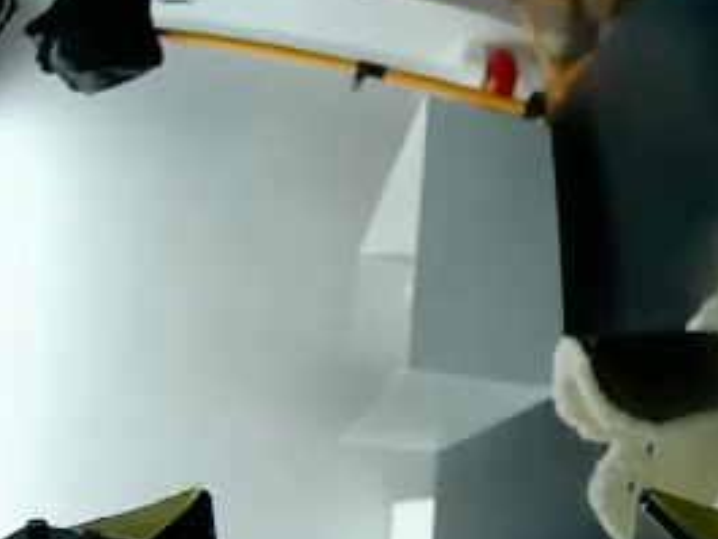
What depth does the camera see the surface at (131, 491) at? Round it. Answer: Maybe 59 inches.
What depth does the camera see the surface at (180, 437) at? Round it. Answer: Maybe 62 inches.
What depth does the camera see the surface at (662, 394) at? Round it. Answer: Maybe 6 inches.
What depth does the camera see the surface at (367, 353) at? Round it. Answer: Maybe 32 inches.
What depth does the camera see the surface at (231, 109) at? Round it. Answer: Maybe 79 inches.
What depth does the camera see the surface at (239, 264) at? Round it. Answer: Maybe 71 inches.
